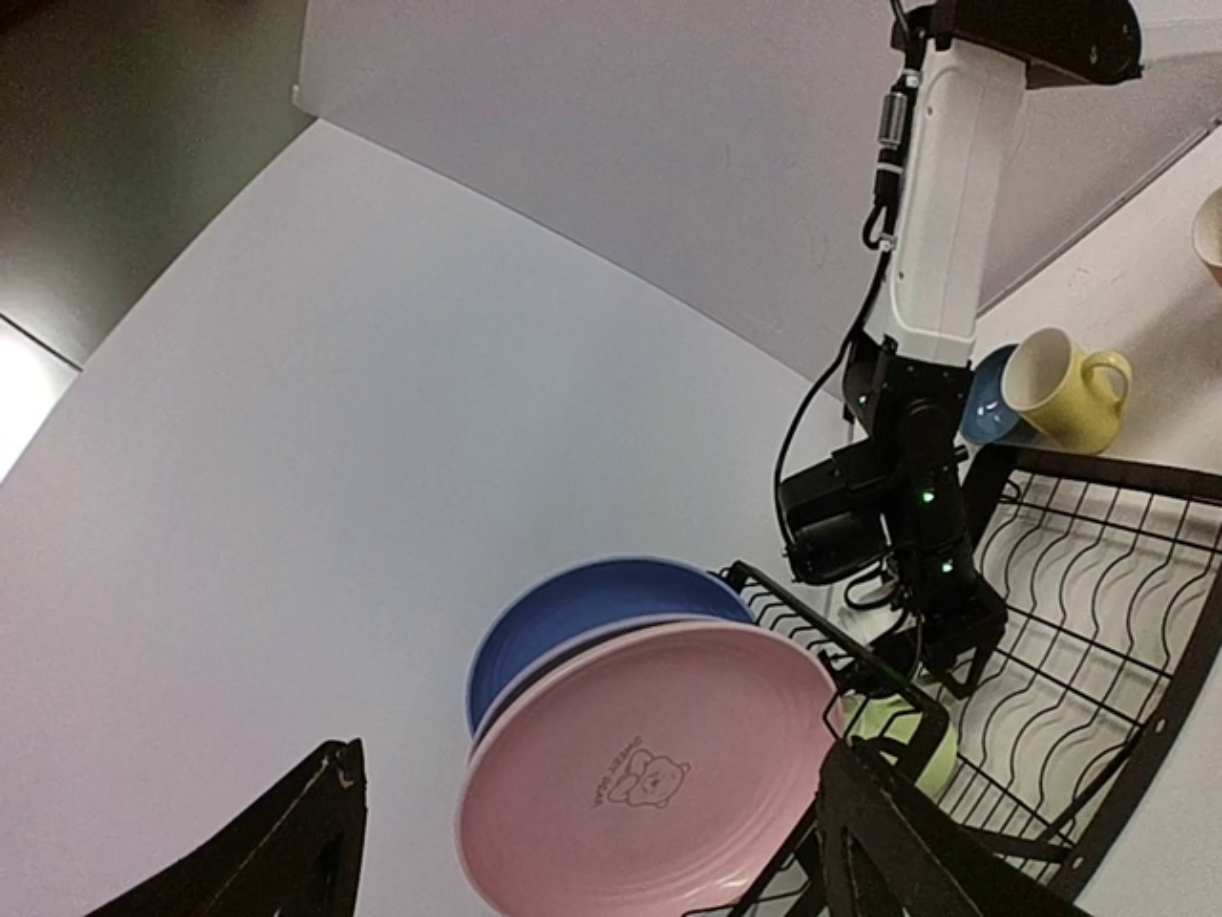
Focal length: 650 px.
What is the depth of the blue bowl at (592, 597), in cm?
39.8
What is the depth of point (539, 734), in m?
0.264
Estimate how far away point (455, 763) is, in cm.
55.1
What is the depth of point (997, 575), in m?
0.492
